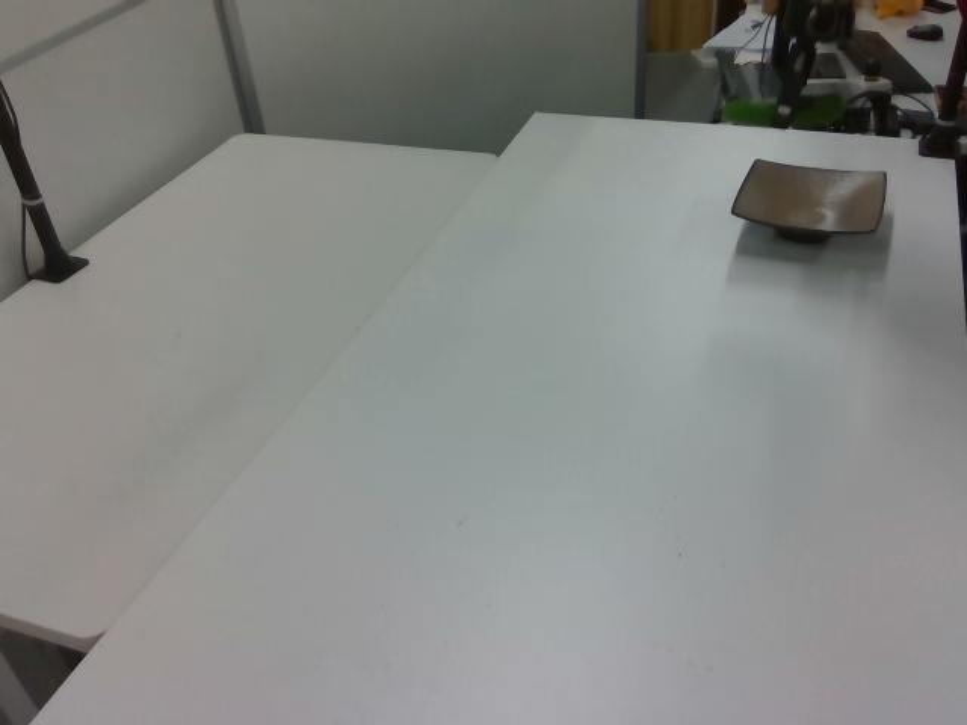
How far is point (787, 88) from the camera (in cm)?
122.8
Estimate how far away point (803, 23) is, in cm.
119.7
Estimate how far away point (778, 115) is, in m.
1.279
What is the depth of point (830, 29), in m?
1.197
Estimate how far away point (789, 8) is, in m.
1.210
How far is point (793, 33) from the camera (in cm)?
121.1
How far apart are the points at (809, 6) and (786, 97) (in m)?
0.117
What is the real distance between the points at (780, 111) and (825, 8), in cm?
14.3
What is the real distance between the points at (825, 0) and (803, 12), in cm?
3.0
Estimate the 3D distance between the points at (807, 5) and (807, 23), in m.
0.022
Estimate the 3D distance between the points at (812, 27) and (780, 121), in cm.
13.3
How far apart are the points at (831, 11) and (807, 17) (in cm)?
2.9
